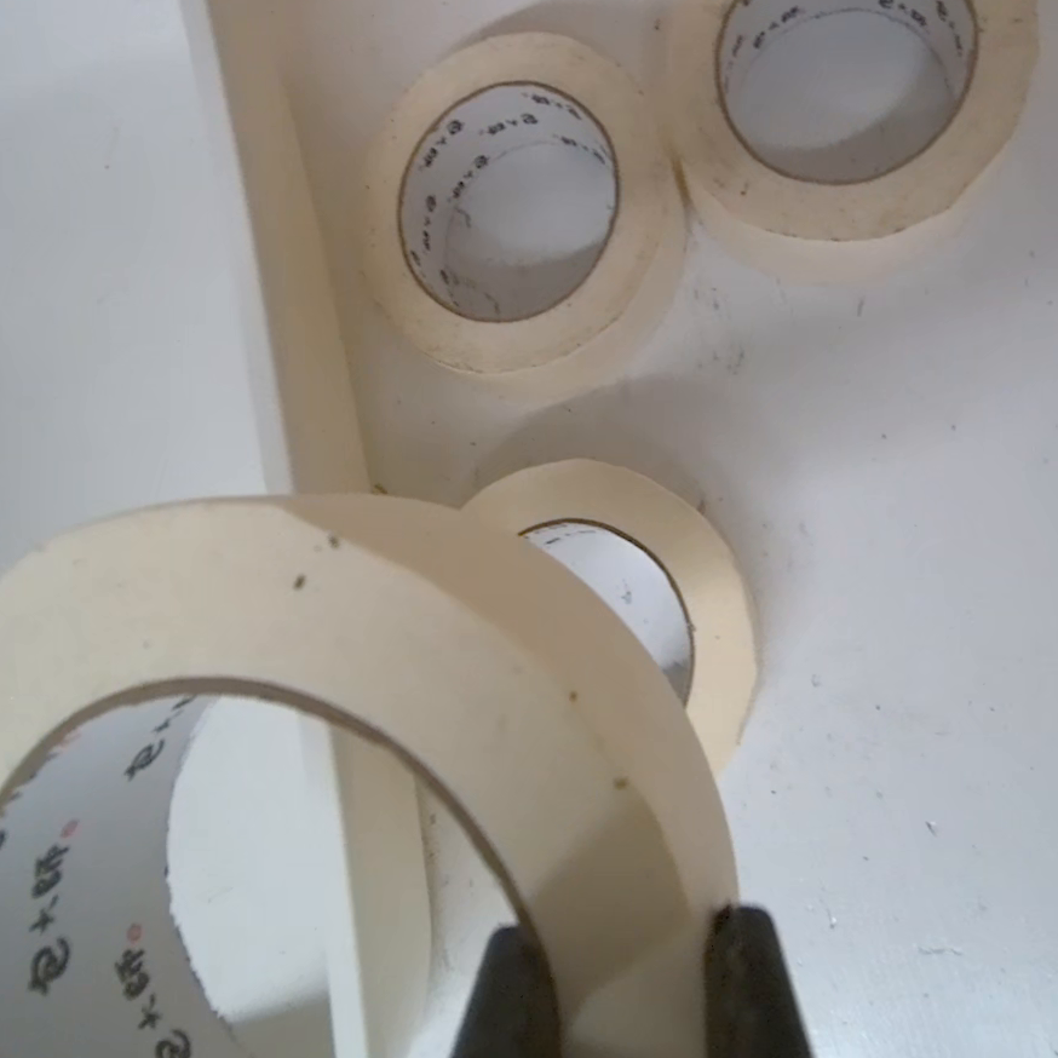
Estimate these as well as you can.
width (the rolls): 4.7 inches.
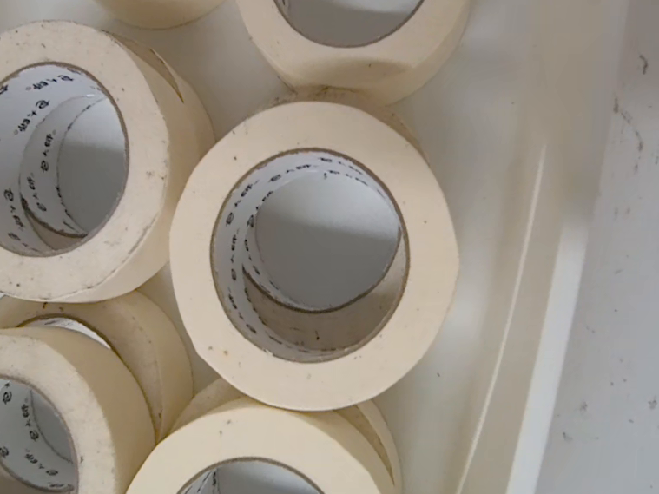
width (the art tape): 4.6 inches.
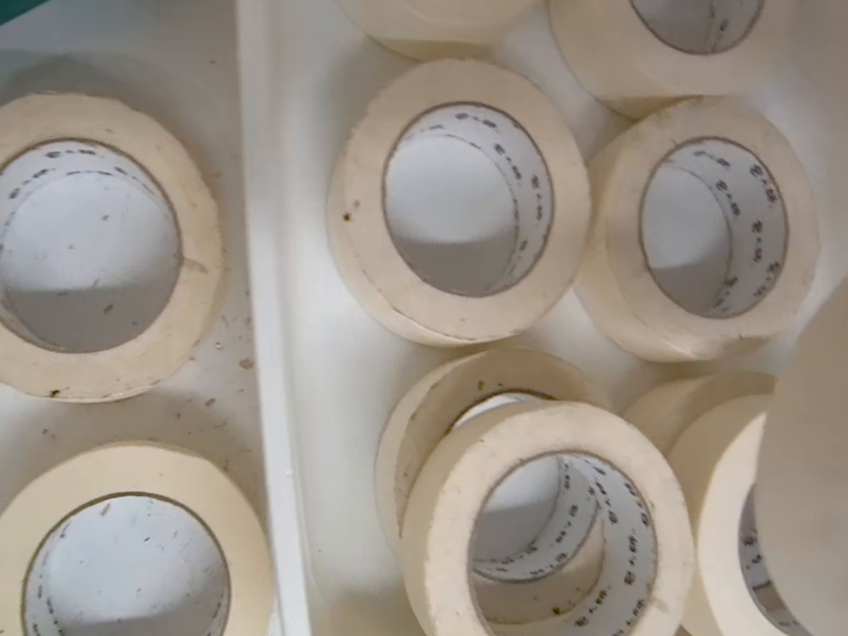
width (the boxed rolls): 4.6 inches.
